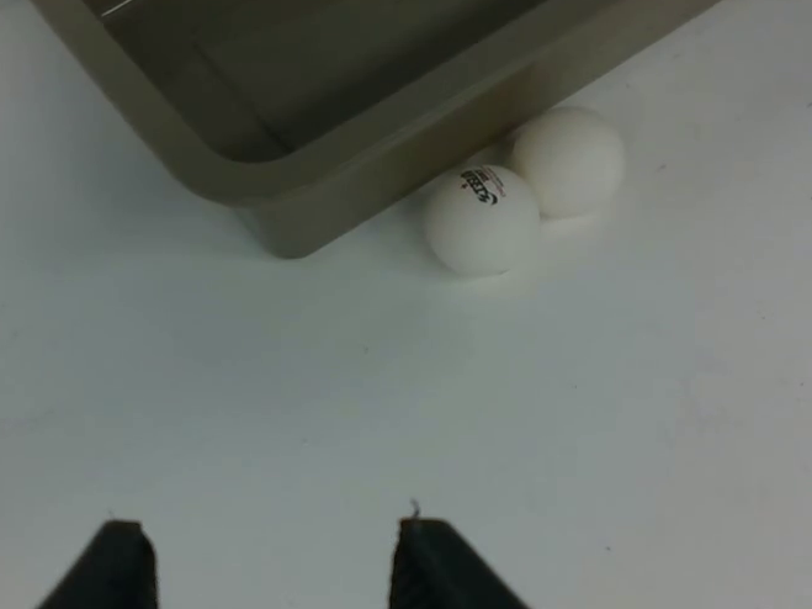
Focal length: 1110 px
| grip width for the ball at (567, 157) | 4 cm |
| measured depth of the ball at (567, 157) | 40 cm |
